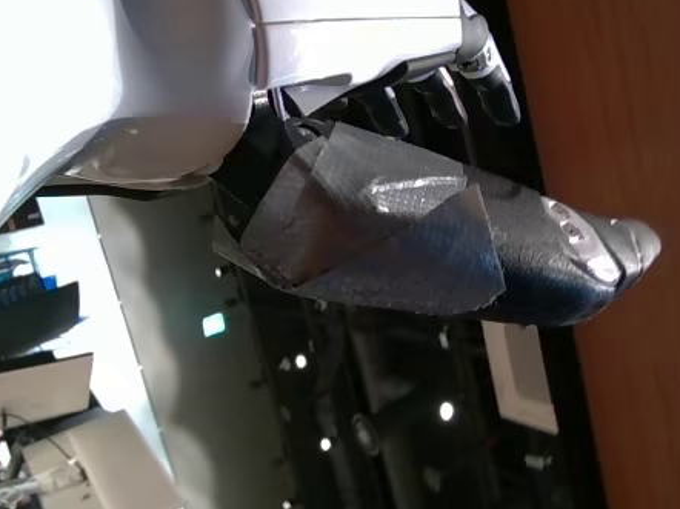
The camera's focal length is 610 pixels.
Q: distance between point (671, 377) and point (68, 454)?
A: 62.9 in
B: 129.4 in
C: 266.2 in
A
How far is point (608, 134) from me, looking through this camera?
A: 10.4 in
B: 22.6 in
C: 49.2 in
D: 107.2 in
B
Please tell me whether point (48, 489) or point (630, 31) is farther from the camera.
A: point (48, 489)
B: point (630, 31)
A
